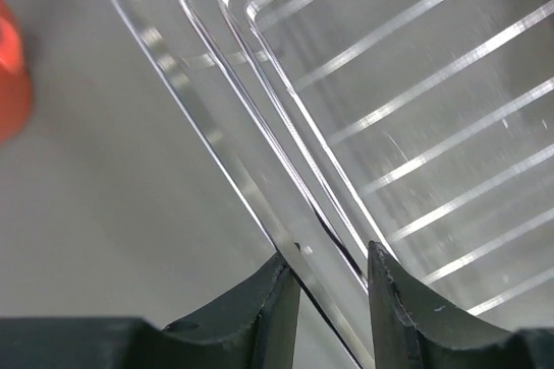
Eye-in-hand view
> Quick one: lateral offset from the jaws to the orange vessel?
left: 0.160 meters
